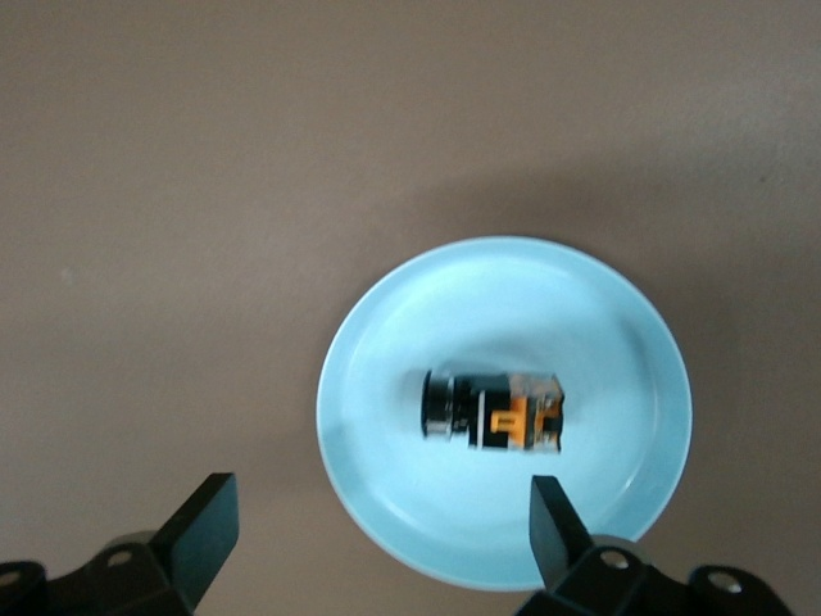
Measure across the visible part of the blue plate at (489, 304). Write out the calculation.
Actual span ≈ 18.5 cm
Opposite edges: (335, 489), (667, 331)
Apparent span = √((667 − 335)² + (489 − 331)²) = 368 px
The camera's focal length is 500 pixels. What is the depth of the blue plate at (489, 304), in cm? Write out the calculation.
Depth = focal length × actual span / apparent span = 500 × 18.5 / 368 = 25.1 cm
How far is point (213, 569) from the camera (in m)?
0.134
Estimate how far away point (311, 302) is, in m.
0.267
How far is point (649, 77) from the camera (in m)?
0.233
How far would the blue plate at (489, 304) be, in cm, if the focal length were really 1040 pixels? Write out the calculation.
Depth = focal length × actual span / apparent span = 1040 × 18.5 / 368 = 52.3 cm
